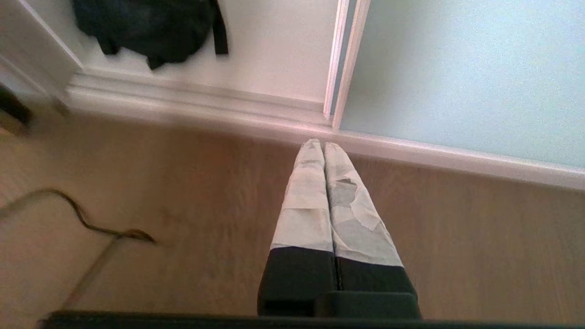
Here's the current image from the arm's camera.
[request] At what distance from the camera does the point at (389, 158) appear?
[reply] 843 mm
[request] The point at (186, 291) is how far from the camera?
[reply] 717 mm
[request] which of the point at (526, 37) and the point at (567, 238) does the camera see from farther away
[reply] the point at (567, 238)
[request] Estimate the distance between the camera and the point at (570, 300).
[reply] 759 mm
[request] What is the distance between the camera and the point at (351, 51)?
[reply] 523 mm
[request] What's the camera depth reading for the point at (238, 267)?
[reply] 747 mm
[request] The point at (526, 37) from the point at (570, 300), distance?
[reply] 735 mm
